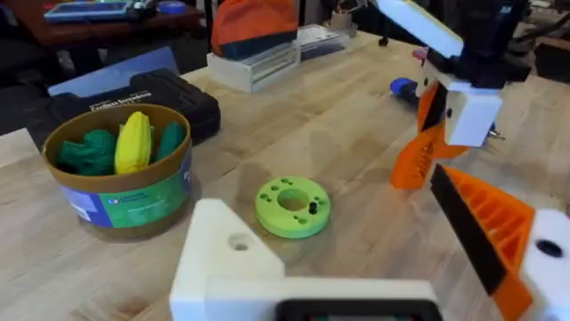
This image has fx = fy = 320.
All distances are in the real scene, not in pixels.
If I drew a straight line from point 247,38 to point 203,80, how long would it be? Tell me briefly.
Best guess: 5.0 in.
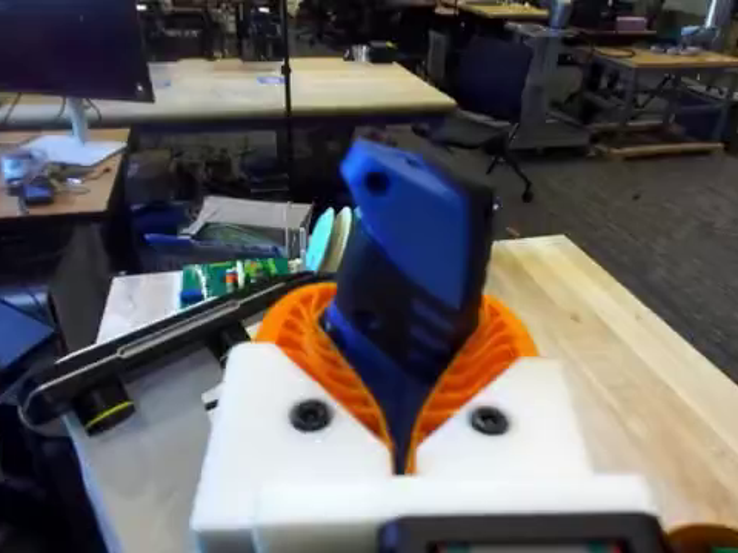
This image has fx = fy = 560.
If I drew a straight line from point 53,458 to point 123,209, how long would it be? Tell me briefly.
Best guess: 55.6 in.
